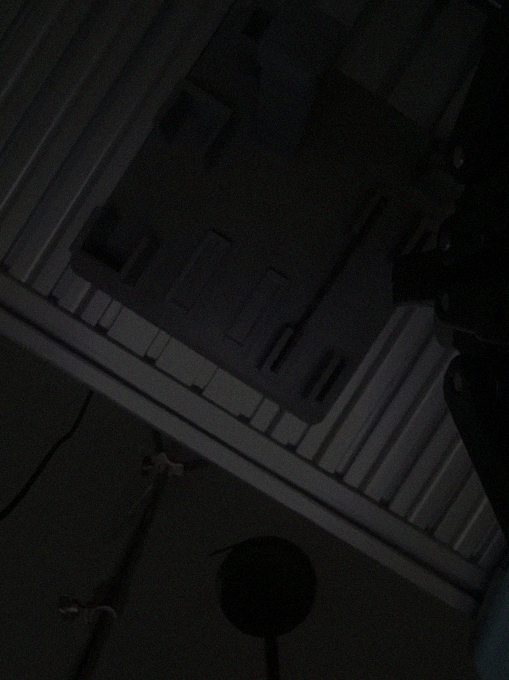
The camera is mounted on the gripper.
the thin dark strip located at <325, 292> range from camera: 33.6 centimeters
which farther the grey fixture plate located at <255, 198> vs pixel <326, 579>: pixel <326, 579>
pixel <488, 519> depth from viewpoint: 36.0 centimeters
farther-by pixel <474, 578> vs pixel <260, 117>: 8.4 centimeters
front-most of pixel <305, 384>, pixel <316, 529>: pixel <305, 384>
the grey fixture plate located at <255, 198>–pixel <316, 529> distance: 101.4 centimeters
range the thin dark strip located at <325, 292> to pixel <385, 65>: 16.6 centimeters
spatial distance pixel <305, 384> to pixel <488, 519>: 17.1 centimeters
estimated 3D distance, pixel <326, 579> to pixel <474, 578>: 91.2 centimeters
